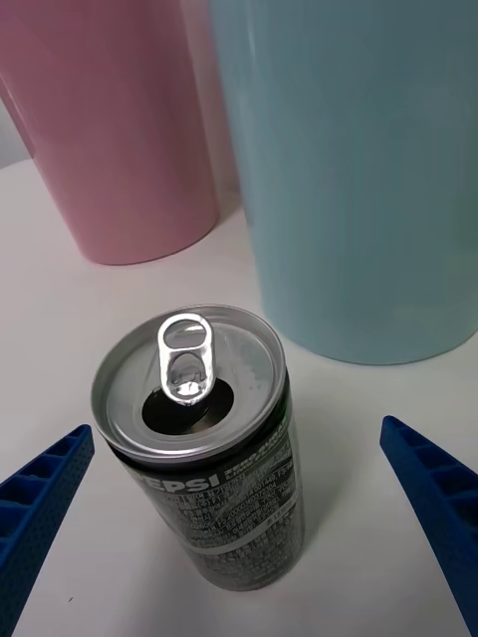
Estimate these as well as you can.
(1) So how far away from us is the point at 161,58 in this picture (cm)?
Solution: 27.3 centimeters.
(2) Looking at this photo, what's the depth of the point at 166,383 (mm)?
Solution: 102 millimeters.
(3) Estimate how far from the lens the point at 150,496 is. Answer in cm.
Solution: 10.4 centimeters.
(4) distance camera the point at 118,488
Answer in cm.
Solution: 19.3 centimeters.
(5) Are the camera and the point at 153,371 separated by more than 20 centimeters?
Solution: No.
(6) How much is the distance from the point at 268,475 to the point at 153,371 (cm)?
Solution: 4.2 centimeters.
